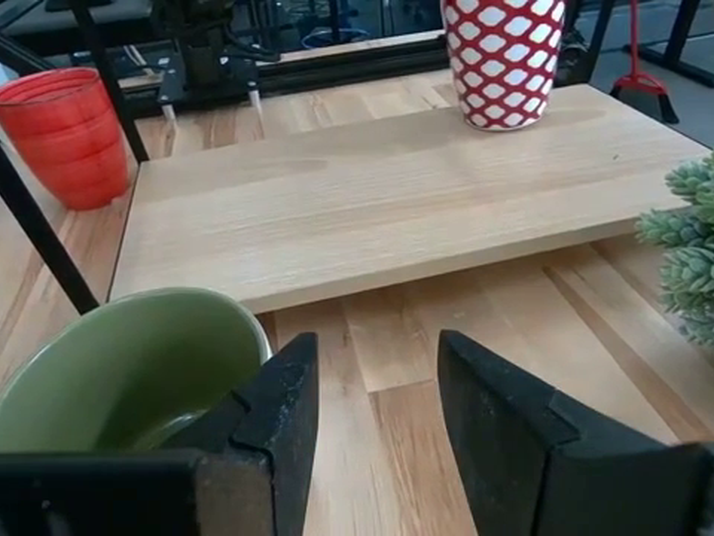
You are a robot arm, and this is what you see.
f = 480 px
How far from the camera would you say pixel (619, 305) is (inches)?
Roughly 11.7 inches
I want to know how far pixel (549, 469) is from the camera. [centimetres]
Roughly 6.2 centimetres
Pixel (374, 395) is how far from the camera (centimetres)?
Roughly 25.9 centimetres
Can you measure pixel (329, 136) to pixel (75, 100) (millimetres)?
Roughly 204 millimetres
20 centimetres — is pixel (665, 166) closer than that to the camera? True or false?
False
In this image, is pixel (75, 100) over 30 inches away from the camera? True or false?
False
